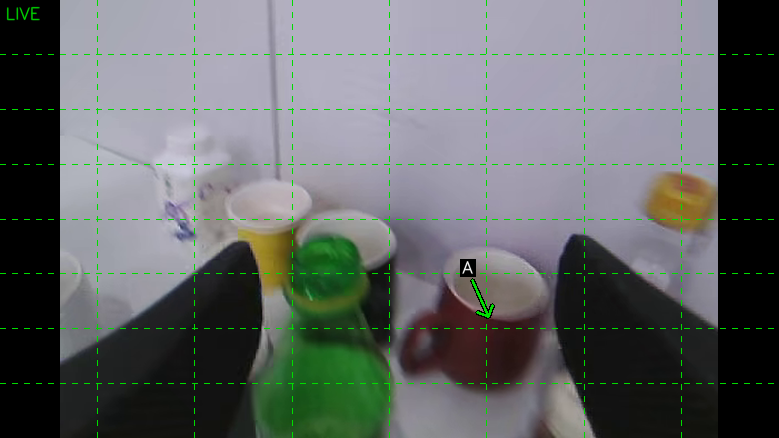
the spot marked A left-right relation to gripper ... Right
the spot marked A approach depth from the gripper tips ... 0.21 m
